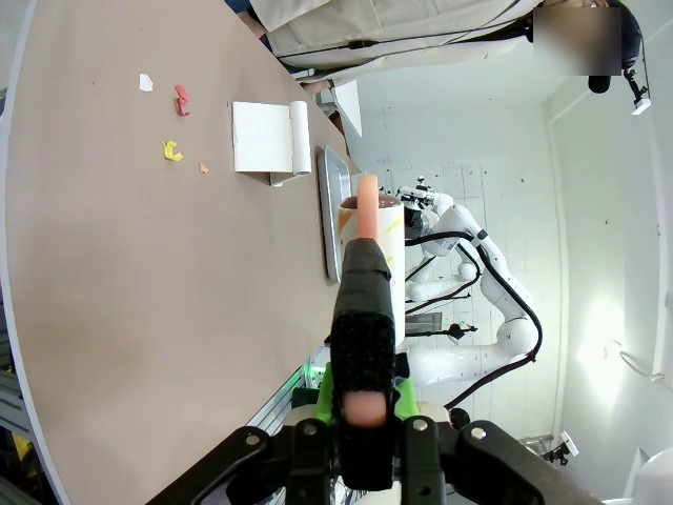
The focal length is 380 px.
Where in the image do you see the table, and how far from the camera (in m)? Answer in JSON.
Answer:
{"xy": [136, 316], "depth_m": 0.298}

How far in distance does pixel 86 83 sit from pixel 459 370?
1.094 metres

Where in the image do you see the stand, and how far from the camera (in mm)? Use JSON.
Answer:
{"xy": [267, 137], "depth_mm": 518}

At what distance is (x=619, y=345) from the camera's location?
2.443 m

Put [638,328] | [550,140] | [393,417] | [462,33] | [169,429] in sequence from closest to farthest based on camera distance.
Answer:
[393,417], [169,429], [462,33], [638,328], [550,140]

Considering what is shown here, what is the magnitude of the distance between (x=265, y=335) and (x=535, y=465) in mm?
518

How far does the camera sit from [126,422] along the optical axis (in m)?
0.264

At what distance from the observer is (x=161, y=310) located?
0.333 m

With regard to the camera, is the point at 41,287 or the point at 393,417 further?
the point at 41,287

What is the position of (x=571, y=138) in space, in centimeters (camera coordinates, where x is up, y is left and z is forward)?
(118.2, -232.1, 314.9)

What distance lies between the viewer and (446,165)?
402.3cm

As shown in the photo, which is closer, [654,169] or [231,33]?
[231,33]

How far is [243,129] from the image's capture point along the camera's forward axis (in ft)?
1.641

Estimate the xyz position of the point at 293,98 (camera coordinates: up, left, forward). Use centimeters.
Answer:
(34.8, 9.3, 78.2)

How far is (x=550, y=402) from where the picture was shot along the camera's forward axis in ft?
12.369

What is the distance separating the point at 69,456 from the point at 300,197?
652 millimetres

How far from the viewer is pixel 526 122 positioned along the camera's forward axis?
3.724m

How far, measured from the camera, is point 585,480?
2.707 meters
